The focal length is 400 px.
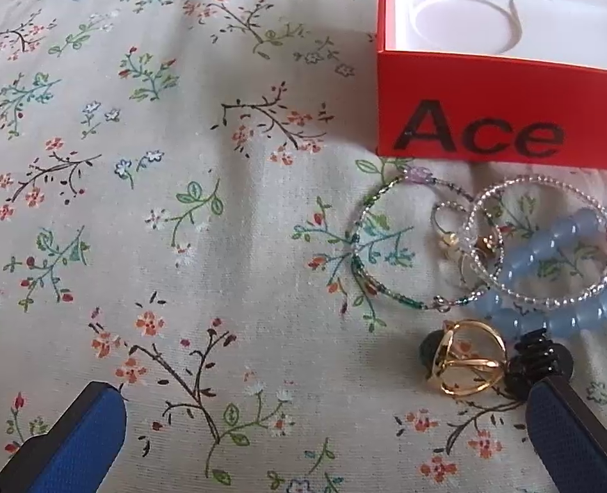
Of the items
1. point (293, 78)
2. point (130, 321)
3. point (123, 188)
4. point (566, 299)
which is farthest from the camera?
point (293, 78)

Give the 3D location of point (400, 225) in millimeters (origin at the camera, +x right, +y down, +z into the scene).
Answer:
(38, -8, 182)

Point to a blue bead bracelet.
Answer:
(571, 313)

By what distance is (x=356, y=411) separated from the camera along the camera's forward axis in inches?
5.82

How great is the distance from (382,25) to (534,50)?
0.073m

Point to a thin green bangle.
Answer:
(379, 274)

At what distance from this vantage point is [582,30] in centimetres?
17.9

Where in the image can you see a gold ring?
(465, 362)

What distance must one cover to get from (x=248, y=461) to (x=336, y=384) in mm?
39

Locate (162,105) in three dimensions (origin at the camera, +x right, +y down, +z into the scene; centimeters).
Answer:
(-7.1, -7.0, 22.2)

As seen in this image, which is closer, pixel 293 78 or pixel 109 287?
pixel 109 287

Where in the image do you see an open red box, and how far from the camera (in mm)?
(571, 127), 163 mm

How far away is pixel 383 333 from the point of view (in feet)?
0.529

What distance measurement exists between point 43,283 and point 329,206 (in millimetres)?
126

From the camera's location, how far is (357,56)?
0.230 meters

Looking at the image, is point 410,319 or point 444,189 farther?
point 444,189

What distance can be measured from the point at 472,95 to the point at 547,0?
92 millimetres

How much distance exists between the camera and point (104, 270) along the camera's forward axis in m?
0.181

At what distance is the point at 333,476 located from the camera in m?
0.136

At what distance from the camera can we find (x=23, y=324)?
17.0 centimetres

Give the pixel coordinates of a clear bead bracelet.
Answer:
(538, 191)

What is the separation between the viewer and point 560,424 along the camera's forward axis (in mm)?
87
